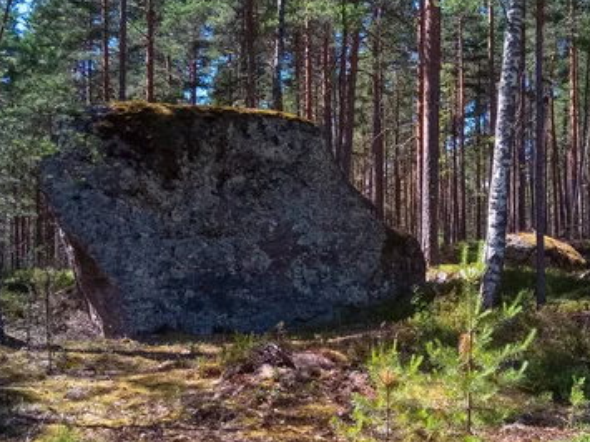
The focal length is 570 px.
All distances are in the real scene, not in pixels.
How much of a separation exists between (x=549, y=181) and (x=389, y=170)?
11893mm

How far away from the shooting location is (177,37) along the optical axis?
22128mm

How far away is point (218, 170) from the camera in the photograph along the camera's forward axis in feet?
37.6

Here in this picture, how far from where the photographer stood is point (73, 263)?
1082 cm

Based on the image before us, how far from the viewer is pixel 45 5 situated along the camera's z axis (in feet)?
22.5

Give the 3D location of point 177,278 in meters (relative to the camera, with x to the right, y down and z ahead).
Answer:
(-2.10, 1.05, 10.56)

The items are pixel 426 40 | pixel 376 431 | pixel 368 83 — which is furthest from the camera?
pixel 368 83

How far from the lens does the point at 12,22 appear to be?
6249mm

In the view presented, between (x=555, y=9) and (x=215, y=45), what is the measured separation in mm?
12577

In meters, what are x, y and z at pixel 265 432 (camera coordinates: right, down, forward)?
(-0.27, 2.01, 5.37)

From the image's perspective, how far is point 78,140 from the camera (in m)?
6.61

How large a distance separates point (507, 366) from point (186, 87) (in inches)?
822

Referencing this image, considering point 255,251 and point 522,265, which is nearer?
point 255,251

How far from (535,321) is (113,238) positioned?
23.7 feet

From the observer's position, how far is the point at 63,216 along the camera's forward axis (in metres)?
10.2

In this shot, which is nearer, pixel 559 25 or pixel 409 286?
pixel 409 286

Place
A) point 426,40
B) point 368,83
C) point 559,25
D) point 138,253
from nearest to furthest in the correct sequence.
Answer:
point 138,253
point 426,40
point 559,25
point 368,83

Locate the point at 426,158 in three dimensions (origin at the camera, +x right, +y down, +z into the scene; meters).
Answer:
(3.05, -1.43, 12.98)

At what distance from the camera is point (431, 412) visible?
5.38m

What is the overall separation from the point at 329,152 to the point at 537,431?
8040 mm

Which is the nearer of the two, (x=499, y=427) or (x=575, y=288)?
(x=499, y=427)

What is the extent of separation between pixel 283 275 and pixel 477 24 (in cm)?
1620

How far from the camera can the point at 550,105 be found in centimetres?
2635
